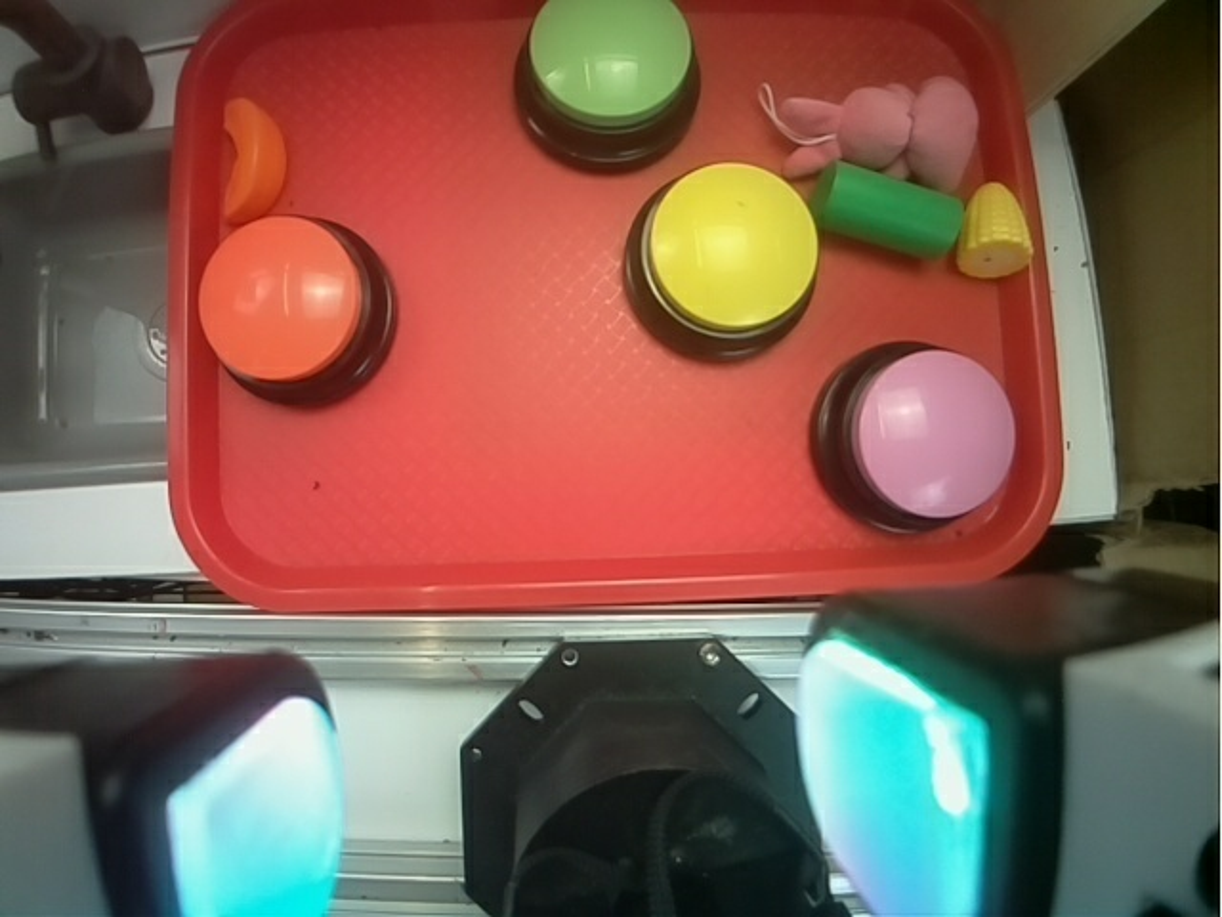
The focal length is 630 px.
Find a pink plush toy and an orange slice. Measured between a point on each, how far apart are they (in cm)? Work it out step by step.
Pink plush toy: at (883, 128), depth ≈ 27.0 cm
Orange slice: at (254, 157), depth ≈ 27.9 cm
Gap across the image ≈ 28.5 cm
Depth gap = 27.9 - 27.0 = 0.9 cm
Straight-line distance = sqrt(gap across the image^2 + depth gap^2) = sqrt(28.5^2 + 0.9^2) = 28.5 cm
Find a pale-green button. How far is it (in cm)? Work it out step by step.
Pixel: (608, 63)
Opposite edges: (518, 85), (697, 85)
Span in pixels = 697 - 518 = 179 px
True span ≈ 8.1 cm
Distance from the camera = focal length * true span / span in pixels = 630 * 8.1 / 179 = 28.5 cm
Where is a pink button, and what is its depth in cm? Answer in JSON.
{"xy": [930, 436], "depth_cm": 26.1}
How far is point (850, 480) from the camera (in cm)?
27.8
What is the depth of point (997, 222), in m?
0.275
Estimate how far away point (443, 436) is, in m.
0.292
